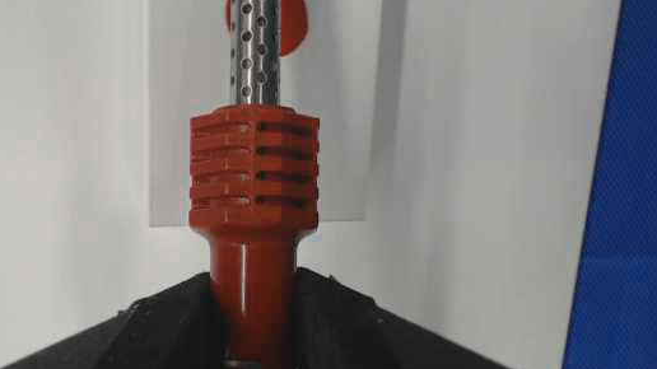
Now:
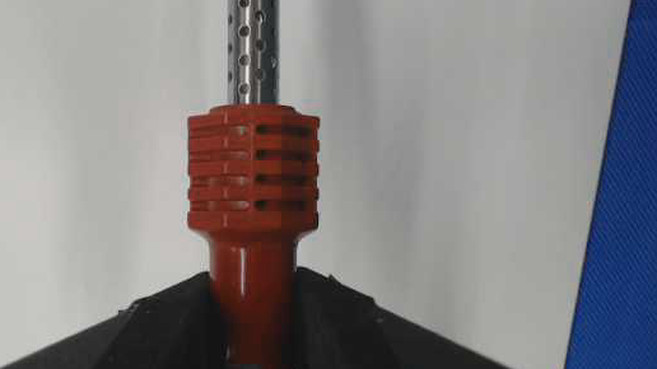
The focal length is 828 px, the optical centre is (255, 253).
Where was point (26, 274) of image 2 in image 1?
out of view
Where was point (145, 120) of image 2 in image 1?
hidden
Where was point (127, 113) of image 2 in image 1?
hidden
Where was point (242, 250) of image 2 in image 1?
moved
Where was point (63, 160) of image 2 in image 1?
out of view
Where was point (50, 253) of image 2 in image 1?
out of view
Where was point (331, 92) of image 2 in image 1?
hidden
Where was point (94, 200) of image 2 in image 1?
out of view
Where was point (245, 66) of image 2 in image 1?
moved
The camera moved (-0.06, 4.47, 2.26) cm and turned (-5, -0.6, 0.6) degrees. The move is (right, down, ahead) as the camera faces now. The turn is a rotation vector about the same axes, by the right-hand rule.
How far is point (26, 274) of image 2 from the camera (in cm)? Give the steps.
In image 1: out of view, so can't triangulate
Depth by eye: about 21.7 cm
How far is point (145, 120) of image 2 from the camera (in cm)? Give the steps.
In image 1: hidden, so can't triangulate
Depth by eye: about 20.9 cm
